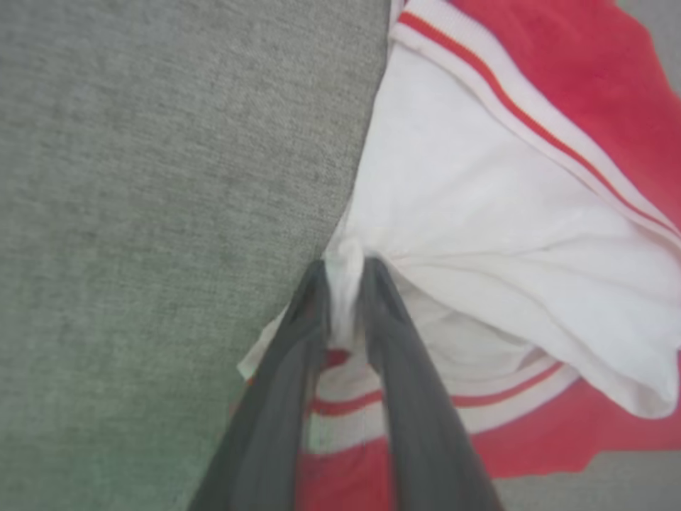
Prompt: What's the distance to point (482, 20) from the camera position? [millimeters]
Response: Approximately 115 millimeters.

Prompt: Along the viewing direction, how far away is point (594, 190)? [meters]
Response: Approximately 0.131 meters.

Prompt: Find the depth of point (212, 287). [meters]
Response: Approximately 0.096 meters.

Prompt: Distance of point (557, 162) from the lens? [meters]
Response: Approximately 0.129 meters.

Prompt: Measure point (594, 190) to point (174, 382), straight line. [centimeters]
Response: Approximately 16.1 centimeters.

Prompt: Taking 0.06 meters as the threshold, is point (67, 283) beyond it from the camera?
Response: Yes.

